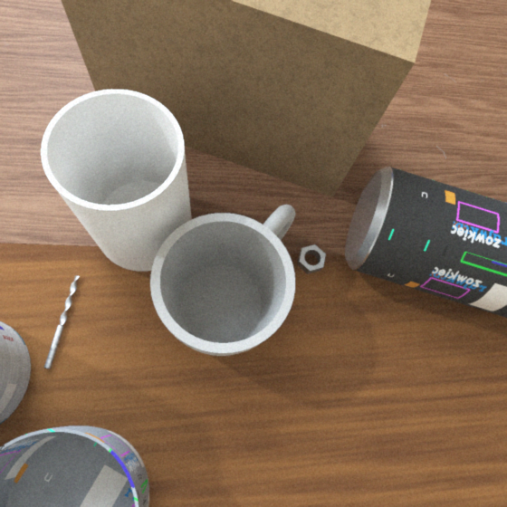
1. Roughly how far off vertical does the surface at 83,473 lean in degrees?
about 90°
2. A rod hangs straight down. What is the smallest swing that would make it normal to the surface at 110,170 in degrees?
about 90°
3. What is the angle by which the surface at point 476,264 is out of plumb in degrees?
about 51°
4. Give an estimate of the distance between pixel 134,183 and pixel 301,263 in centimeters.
about 12 cm
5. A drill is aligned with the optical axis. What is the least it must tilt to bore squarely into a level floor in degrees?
about 19°
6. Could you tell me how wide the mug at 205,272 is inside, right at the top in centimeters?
about 6 cm
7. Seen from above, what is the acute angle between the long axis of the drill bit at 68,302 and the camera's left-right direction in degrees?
about 80°
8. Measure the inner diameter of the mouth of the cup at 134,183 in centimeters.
about 6 cm
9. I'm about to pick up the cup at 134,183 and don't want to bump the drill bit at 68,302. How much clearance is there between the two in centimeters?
about 2 cm
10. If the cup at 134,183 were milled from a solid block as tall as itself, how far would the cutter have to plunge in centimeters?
about 9 cm
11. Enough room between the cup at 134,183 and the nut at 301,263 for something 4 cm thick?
yep
